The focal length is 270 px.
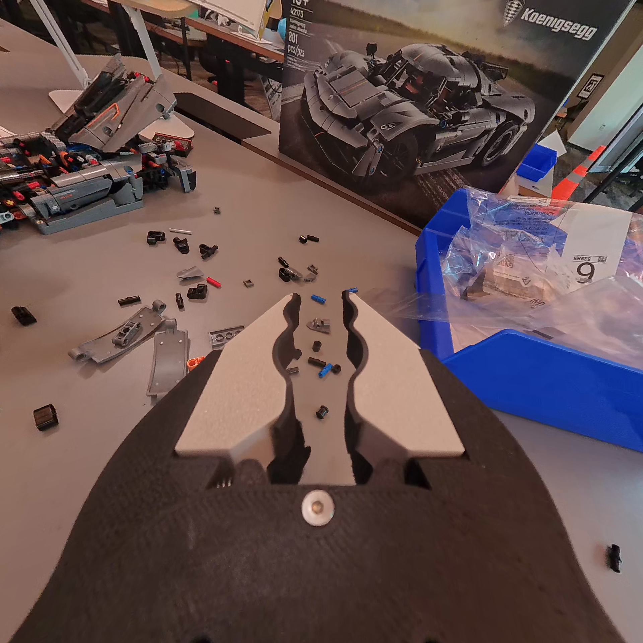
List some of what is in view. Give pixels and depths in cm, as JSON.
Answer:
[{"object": "partly built grey car", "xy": [87, 174], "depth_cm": 27.4}, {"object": "blue bin", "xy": [539, 379], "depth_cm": 18.8}]

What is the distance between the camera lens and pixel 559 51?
26.2cm

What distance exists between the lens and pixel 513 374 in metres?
0.191

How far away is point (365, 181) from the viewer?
0.450 metres

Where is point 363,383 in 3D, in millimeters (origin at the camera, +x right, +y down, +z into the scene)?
(12, 18, 80)

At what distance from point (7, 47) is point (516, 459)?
1499 mm

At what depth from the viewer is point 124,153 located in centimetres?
30.5

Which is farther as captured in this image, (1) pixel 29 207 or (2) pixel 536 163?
(2) pixel 536 163

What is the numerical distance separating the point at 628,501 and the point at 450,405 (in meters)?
0.279

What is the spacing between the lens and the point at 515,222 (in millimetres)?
276

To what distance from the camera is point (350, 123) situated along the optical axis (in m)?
0.413

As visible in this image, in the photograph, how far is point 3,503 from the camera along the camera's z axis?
14.5 cm

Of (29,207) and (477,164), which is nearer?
(29,207)

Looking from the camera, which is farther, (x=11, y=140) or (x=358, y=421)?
(x=11, y=140)

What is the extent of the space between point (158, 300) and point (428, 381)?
0.230 metres

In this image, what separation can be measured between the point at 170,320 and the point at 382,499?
0.718ft

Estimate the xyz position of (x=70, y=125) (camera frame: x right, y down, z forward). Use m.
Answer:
(-0.265, -0.207, 0.285)

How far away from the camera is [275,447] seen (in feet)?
0.235
